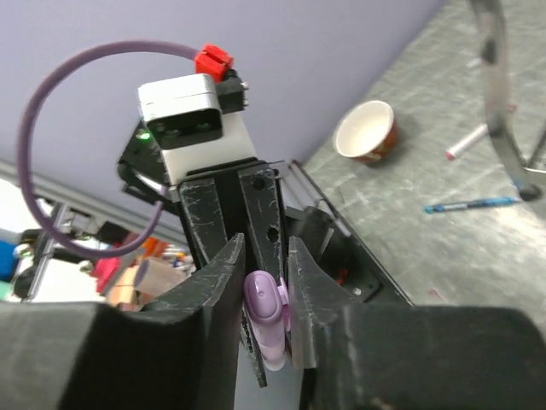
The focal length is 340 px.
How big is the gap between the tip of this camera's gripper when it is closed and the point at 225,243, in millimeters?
61

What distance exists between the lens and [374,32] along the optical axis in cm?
68.7

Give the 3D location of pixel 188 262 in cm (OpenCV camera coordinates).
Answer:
(-26.8, 17.5, 99.1)

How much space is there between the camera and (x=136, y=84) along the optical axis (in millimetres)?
596

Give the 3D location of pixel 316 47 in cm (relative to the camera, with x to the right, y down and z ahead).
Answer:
(7.3, -31.1, 66.6)

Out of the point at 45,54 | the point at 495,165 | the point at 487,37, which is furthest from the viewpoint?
the point at 45,54

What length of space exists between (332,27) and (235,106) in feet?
1.81

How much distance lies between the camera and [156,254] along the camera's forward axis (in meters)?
1.10

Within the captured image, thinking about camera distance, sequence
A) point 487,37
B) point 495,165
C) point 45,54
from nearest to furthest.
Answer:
1. point 487,37
2. point 495,165
3. point 45,54

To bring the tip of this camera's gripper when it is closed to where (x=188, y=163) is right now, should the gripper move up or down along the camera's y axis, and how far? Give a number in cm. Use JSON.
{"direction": "up", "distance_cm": 4.4}

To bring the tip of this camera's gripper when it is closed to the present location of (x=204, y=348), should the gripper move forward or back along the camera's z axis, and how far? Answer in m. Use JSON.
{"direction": "back", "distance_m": 0.090}

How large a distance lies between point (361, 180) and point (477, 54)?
11.31 inches

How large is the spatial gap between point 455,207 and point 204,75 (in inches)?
16.65

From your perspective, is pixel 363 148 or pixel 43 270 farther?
pixel 43 270

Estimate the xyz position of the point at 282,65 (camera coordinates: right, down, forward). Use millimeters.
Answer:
(7, -274, 665)

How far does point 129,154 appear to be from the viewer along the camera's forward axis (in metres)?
0.27

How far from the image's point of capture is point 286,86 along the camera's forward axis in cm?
69.0

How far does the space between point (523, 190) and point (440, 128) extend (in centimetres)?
18.3

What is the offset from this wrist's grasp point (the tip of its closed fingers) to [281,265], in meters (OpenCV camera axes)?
(0.007, 0.019, 0.055)

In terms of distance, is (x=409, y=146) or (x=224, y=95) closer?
(x=224, y=95)

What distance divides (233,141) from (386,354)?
20.0 centimetres

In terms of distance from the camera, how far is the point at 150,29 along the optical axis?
0.56 meters

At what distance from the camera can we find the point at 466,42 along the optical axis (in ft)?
1.94

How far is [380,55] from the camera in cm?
71.8

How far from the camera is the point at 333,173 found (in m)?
0.69

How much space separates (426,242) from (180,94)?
0.43 m

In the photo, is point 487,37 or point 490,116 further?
point 490,116
